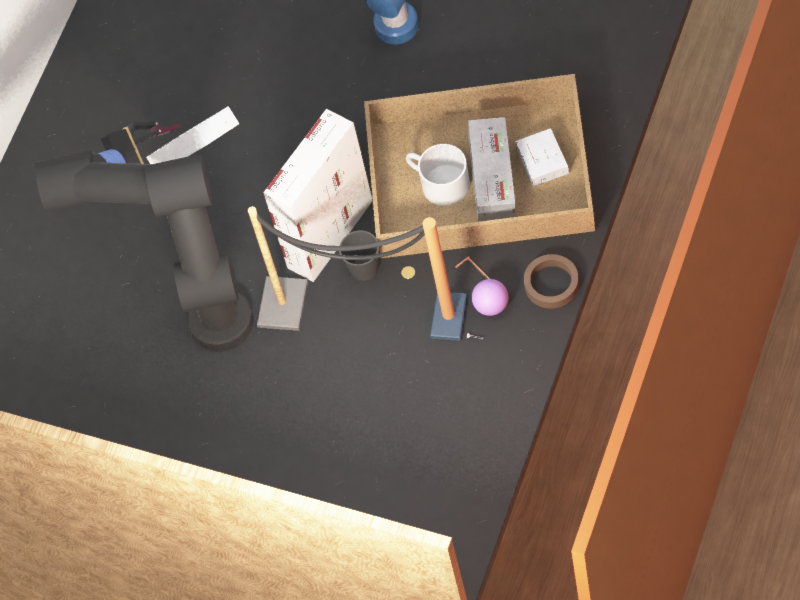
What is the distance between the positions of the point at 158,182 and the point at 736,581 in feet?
4.982

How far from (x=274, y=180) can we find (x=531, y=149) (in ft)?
1.775

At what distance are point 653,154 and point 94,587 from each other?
160.7 centimetres

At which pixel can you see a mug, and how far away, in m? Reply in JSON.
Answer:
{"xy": [442, 174], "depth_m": 4.957}

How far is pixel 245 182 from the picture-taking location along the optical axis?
5007 mm

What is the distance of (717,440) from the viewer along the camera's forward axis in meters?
5.174

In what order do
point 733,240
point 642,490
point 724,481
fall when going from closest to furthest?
point 642,490
point 733,240
point 724,481

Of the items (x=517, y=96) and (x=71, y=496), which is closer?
(x=71, y=496)

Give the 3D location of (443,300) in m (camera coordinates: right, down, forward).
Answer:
(0.078, 0.001, 4.737)

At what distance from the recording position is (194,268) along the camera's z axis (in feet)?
15.302

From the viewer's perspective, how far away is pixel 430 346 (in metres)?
4.797

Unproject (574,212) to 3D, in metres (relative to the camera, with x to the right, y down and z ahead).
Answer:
(0.319, -0.160, 4.808)

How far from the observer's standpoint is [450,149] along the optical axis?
4911 mm

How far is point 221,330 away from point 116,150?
1.248ft

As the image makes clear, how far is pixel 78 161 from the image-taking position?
15.259ft

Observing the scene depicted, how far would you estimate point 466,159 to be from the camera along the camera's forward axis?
497.1 centimetres

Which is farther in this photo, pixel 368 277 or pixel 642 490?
pixel 368 277

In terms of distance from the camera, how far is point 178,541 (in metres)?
4.611
